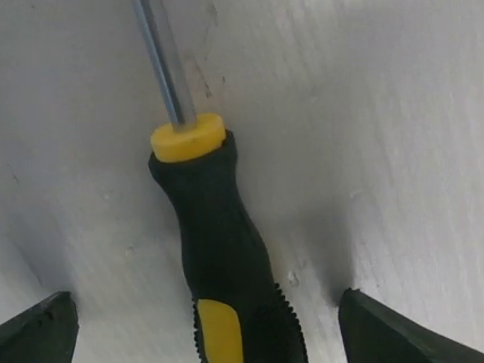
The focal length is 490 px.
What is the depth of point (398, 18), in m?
0.106
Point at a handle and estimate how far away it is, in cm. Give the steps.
Pixel: (238, 299)
Opposite edges: (191, 295), (271, 268)
Apparent span = √((271 − 191)² + (295 − 268)²) = 84 px
Physical span ≈ 2.2 cm
Depth = focal length × physical span ÷ apparent span = 490 × 2.2 ÷ 84 = 12.8 cm
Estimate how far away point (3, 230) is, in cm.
13.5
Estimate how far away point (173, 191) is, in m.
0.112
